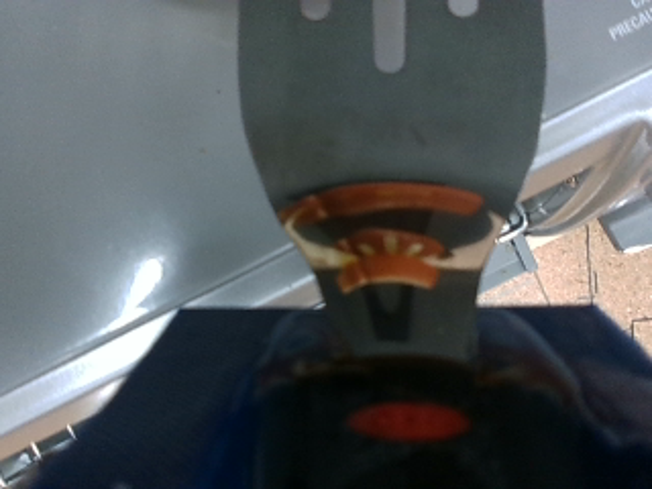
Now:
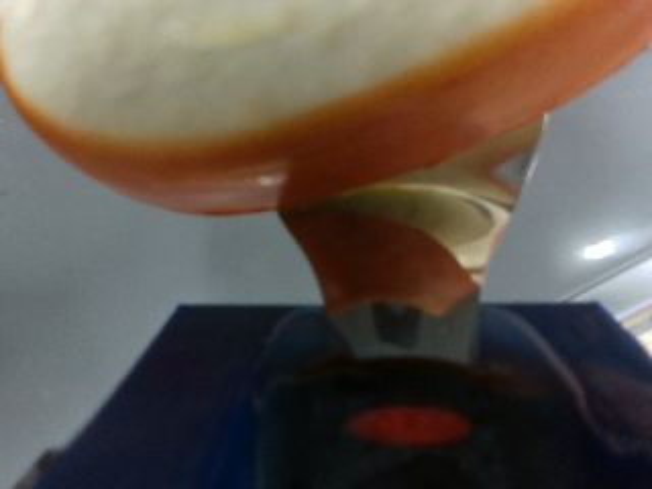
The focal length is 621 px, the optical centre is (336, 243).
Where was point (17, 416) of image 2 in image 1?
out of view
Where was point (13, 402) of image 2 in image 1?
out of view
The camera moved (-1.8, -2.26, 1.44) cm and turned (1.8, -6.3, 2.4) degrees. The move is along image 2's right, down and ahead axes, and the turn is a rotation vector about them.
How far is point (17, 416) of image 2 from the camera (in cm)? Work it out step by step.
Same point in image 1: out of view, so can't triangulate
Estimated depth ≈ 17.9 cm
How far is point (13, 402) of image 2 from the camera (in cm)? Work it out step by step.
Same point in image 1: out of view, so can't triangulate
Estimated depth ≈ 17.9 cm
